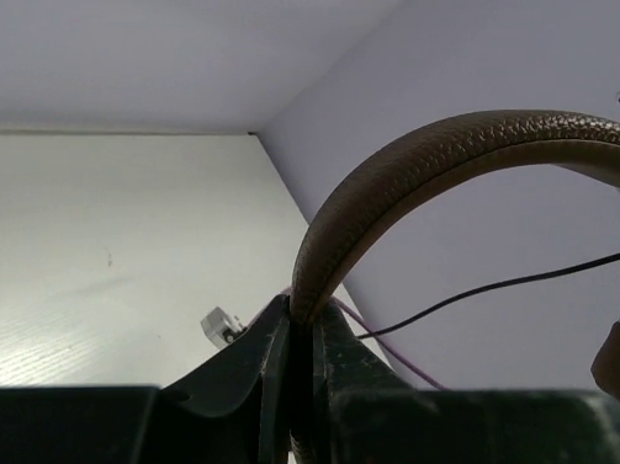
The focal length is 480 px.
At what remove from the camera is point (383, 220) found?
0.12m

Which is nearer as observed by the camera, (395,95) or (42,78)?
(42,78)

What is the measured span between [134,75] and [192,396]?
0.68 m

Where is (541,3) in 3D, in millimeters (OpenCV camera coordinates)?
(347, -343, 721)

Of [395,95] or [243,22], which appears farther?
[395,95]

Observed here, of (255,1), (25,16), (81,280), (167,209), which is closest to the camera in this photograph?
(25,16)

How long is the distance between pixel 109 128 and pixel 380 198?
711mm

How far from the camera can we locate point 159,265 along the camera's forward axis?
66.5 cm

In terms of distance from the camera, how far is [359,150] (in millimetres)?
922

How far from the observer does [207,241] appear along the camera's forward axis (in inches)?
29.69

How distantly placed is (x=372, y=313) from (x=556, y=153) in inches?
34.06

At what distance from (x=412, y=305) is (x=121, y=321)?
0.54 m

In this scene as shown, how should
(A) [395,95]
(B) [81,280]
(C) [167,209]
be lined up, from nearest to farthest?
(B) [81,280], (C) [167,209], (A) [395,95]

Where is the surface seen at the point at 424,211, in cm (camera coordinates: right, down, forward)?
(20.9, -3.8, 87.5)

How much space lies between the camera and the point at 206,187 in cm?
82.0

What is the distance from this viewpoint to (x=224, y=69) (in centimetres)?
76.1

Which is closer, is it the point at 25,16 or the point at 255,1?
the point at 25,16

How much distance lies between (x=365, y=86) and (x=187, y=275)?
1.556ft

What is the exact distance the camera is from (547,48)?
2.381ft

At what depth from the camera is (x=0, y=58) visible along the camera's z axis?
525 mm

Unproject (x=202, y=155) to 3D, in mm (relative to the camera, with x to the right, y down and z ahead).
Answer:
(-189, -134, 861)

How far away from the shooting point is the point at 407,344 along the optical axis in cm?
93.3

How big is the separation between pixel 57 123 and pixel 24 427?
28.71 inches
